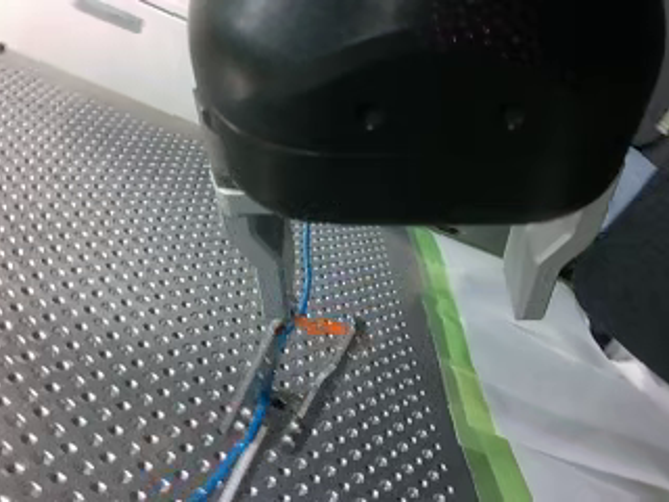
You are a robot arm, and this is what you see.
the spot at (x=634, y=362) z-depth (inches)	32.1
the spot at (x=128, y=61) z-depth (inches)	37.1
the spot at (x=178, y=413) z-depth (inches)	15.4
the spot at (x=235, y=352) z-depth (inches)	18.3
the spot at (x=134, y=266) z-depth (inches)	19.8
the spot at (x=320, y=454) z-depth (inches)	16.0
